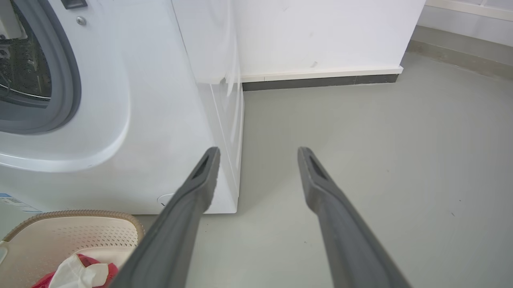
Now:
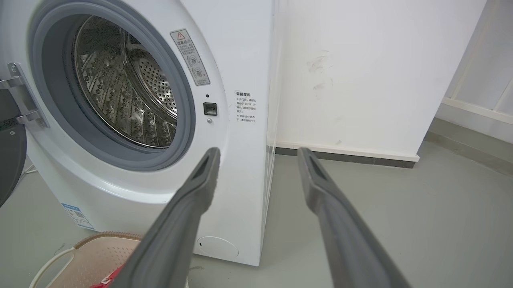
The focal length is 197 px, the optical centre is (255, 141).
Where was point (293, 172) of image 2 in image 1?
[267, 107]
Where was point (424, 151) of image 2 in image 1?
[407, 62]
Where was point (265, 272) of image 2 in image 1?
[246, 218]
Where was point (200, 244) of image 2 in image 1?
[162, 204]
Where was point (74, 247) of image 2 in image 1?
[4, 240]
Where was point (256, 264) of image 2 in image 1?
[233, 211]
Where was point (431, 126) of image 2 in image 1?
[414, 35]
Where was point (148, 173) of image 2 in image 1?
[52, 132]
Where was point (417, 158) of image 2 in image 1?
[400, 69]
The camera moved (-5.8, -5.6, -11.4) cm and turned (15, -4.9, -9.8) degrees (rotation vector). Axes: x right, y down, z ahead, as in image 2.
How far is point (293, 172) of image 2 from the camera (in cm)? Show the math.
Same point in image 1: (267, 107)
Lens distortion: small
Without the rotation = (267, 107) rotated by (-15, 4.9, 9.8) degrees = (285, 163)
Shift in y = 163 - 172 = -9 px, too small to triangulate
Depth ≈ 93.0 cm
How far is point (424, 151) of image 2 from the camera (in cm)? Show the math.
Same point in image 1: (407, 62)
Lens distortion: too large to triangulate
Depth ≈ 106.3 cm
